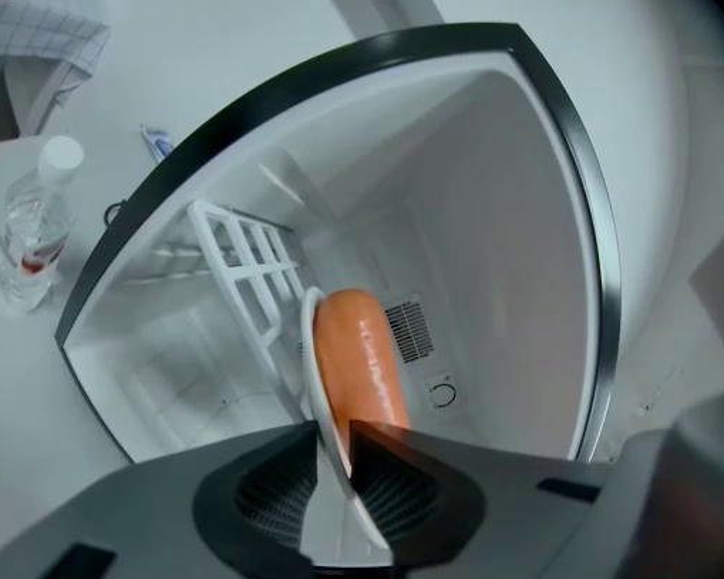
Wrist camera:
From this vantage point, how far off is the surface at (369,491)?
It's 7.1 cm away.
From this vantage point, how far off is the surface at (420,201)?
It's 24.3 cm away.
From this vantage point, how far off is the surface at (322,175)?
It's 12.4 cm away.
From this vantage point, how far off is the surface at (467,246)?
It's 18.8 cm away.
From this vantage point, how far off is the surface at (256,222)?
It's 13.4 cm away.
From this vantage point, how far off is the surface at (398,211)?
It's 28.1 cm away.
